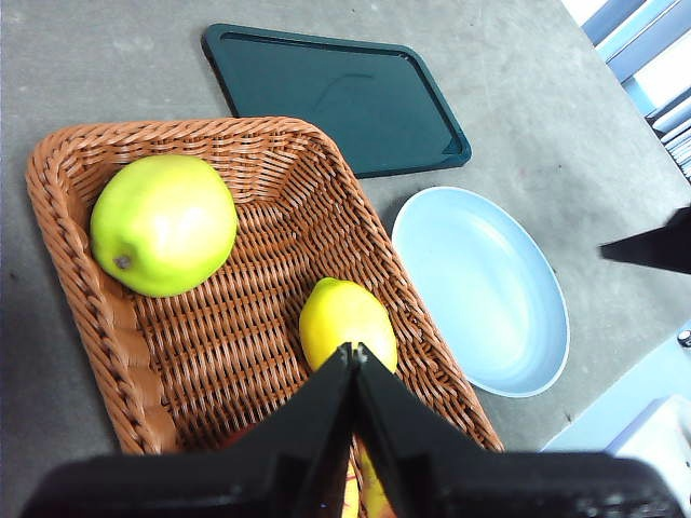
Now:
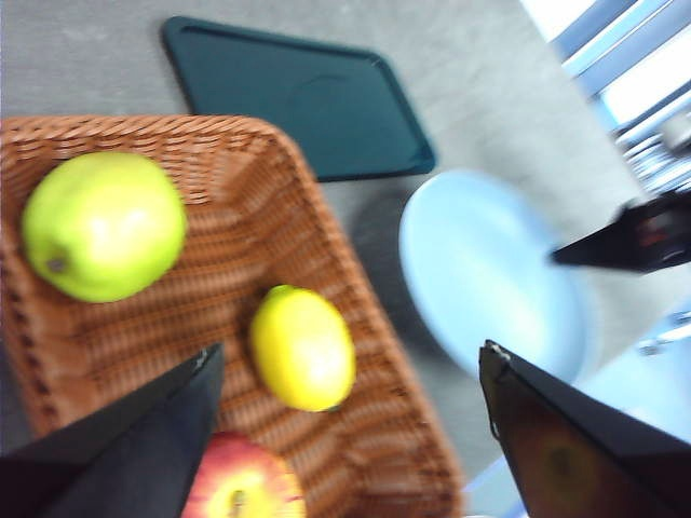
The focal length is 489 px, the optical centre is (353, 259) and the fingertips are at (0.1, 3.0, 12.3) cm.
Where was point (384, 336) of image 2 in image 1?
[427, 324]
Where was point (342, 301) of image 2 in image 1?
[385, 292]
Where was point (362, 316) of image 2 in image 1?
[406, 306]
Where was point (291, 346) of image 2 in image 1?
[341, 335]
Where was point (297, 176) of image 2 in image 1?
[339, 172]
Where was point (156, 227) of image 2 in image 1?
[211, 225]
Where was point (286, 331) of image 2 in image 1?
[336, 322]
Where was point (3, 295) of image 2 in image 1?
[80, 289]
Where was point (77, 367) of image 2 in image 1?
[144, 358]
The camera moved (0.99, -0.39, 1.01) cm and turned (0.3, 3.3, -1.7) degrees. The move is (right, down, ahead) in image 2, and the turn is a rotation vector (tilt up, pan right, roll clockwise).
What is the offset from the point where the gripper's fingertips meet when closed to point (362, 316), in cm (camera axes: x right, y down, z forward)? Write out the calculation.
Match in image 1: (406, 306)
Lens distortion: small
Without the rotation = (406, 306) rotated by (-0.3, -3.3, 1.7) degrees = (376, 309)
Disparity in x = 376 - 362 = 14 px
Pixels from centre = 376 - 353 = 23 px
Depth = (focal length × move right - pixels from centre × move ahead) / disparity = (489 × 0.99 - 23 × 1.01) / 14 = (484.11 - 23.23) / 14 = 460.88 / 14 = 32.9 cm
Right of the camera = (x - centre x) × depth / focal length = (362 - 353) × 32.9 / 489 = 0.6 cm
Down from the camera = (y - centre y) × depth / focal length = (316 - 259) × 32.9 / 489 = 3.8 cm
Offset = (right, down, depth) - fingertips = (0.6, 3.8, 32.9) - (0.1, 3.0, 12.3) = (0.5, 0.8, 20.6) cm
Is that point where the fingertips would close? no
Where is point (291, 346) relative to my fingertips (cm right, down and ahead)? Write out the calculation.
Match in image 1: (341, 335)
Lens distortion: small
Without the rotation = (341, 335) rotated by (-0.3, -3.3, 1.7) degrees = (310, 337)
Disparity in x = 310 - 291 = 19 px
Pixels from centre = 310 - 353 = -43 px
Depth = (focal length × move right - pixels from centre × move ahead) / disparity = (489 × 0.99 - (-43) × 1.01) / 19 = (484.11 - (-43.43)) / 19 = 527.54 / 19 = 27.8 cm
Right of the camera = (x - centre x) × depth / focal length = (291 - 353) × 27.8 / 489 = -3.5 cm
Down from the camera = (y - centre y) × depth / focal length = (346 - 259) × 27.8 / 489 = 4.9 cm
Offset = (right, down, depth) - fingertips = (-3.5, 4.9, 27.8) - (0.1, 3.0, 12.3) = (-3.6, 1.9, 15.5) cm
Is that point where the fingertips would close? no
